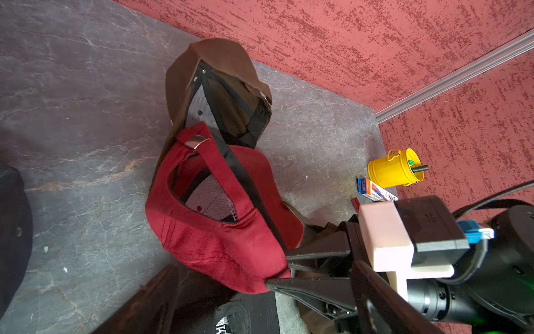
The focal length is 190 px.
[request] If someone said the camera shows the metal buckle at 197,139 on the gripper's right, would you disagree or agree?
A: agree B: disagree
[reply] B
[request] Relative to the metal buckle at 197,139, is a rightward gripper move in the camera view a move away from or toward it?
A: away from B: toward
[reply] A
